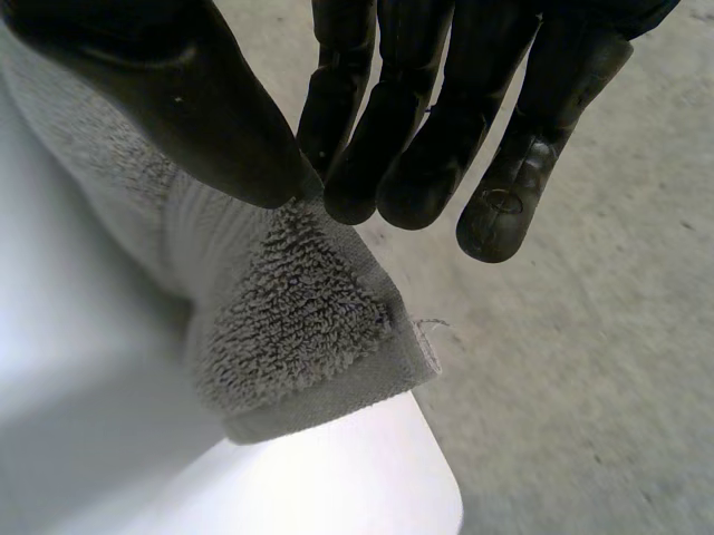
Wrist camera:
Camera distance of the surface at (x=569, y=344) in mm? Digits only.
614

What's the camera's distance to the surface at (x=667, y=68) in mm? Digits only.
541

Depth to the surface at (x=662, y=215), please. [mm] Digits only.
557

